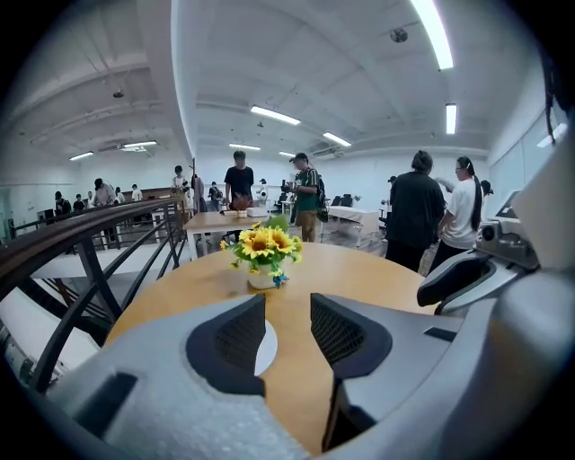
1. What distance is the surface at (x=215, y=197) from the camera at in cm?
474cm
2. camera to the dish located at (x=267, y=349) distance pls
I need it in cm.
19cm
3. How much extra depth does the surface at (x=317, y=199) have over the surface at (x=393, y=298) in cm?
149cm
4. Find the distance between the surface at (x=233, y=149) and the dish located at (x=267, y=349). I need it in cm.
672cm
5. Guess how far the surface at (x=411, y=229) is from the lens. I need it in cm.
103cm
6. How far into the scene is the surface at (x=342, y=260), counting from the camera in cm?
57cm
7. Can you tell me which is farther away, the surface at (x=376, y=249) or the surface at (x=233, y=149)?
The surface at (x=233, y=149)
